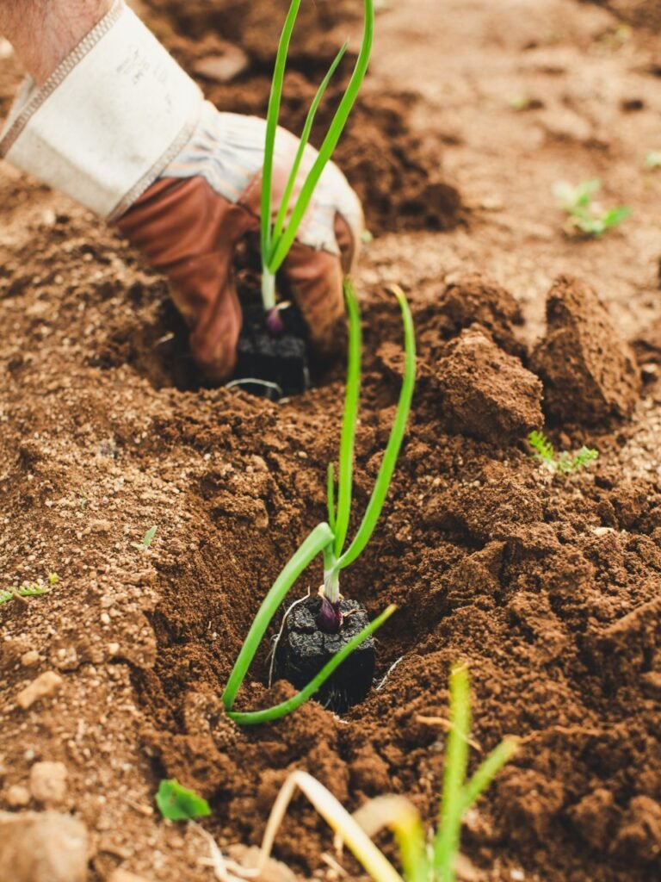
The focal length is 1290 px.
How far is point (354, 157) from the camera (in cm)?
80.8
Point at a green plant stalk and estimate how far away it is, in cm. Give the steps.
Location: (390, 447)
Endpoints: (342, 568), (403, 294)
Size in pixels = sqrt((403 - 342)^2 + (568 - 294)^2) = 281 px
True size ≈ 10.6 cm
Depth = focal length * true size / size in pixels = 1290 * 10.6 / 281 = 48.7 cm
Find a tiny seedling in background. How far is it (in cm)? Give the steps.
Location: (588, 208)
Endpoints: (553, 188), (617, 225)
Size in pixels = sqrt((617 - 553)^2 + (225 - 188)^2) = 74 px
True size ≈ 4.6 cm
Depth = focal length * true size / size in pixels = 1290 * 4.6 / 74 = 80.2 cm
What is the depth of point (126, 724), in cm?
50.9
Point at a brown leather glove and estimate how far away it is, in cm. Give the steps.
Location: (231, 214)
Endpoints: (183, 151), (326, 352)
Size in pixels = sqrt((326 - 183)^2 + (352 - 151)^2) = 247 px
True size ≈ 12.3 cm
Depth = focal length * true size / size in pixels = 1290 * 12.3 / 247 = 64.2 cm
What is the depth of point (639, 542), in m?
0.566
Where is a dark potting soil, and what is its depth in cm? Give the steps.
Location: (320, 651)
Endpoints: (292, 610), (361, 700)
Size in pixels = sqrt((361 - 292)^2 + (700 - 610)^2) = 113 px
True size ≈ 4.9 cm
Depth = focal length * true size / size in pixels = 1290 * 4.9 / 113 = 55.9 cm
